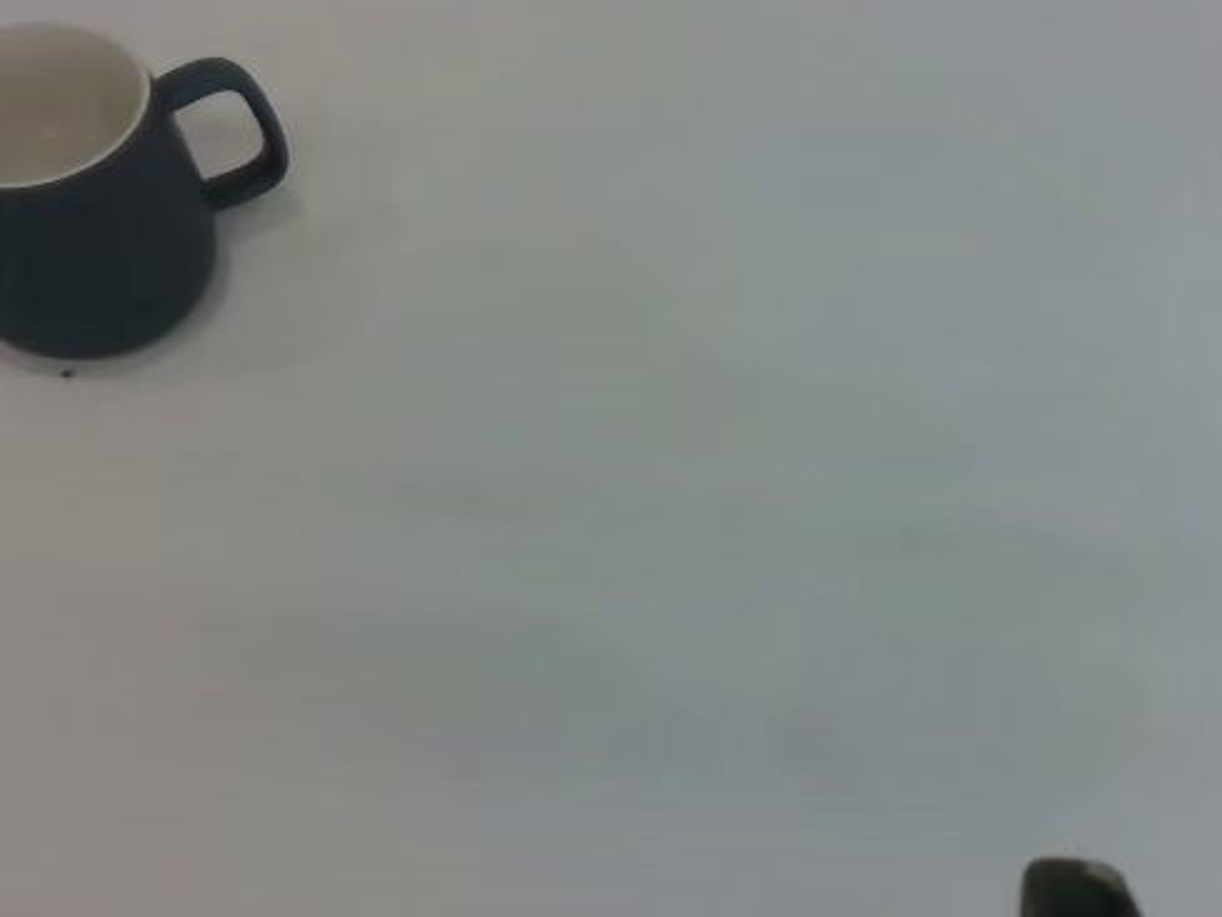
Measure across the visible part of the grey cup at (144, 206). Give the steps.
Physical size ~ 9.7 cm
Endpoints: (144, 68), (144, 346)
Size in the image = 346 - 68 = 278 px
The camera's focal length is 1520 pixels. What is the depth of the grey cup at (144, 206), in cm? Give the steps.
Distance = focal length * physical size / size in the image = 1520 * 9.7 / 278 = 53.0 cm
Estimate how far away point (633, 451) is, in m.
0.54
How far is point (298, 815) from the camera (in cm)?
46.5
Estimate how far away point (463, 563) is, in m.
0.51
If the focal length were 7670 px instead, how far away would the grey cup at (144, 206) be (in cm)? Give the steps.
Distance = focal length * physical size / size in the image = 7670 * 9.7 / 278 = 267.6 cm
